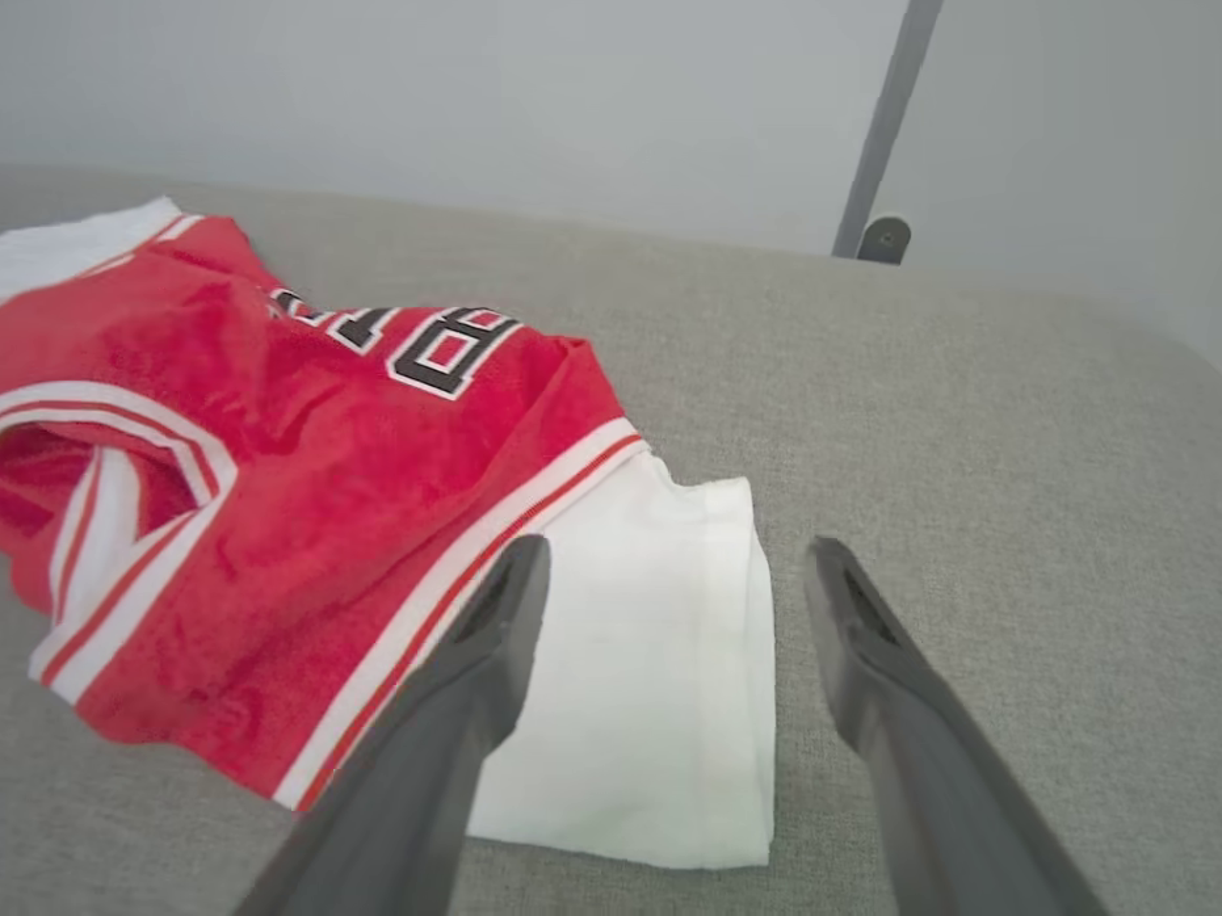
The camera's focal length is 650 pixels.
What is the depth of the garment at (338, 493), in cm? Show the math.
Physical size ≈ 16.2 cm
Endpoints: (240, 782), (402, 309)
Apparent size = sqrt((402 - 240)^2 + (782 - 309)^2) = 500 px
Depth = focal length * physical size / apparent size = 650 * 16.2 / 500 = 21.1 cm
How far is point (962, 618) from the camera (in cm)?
23.6
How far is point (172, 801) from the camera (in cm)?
18.1
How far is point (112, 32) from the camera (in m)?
0.516
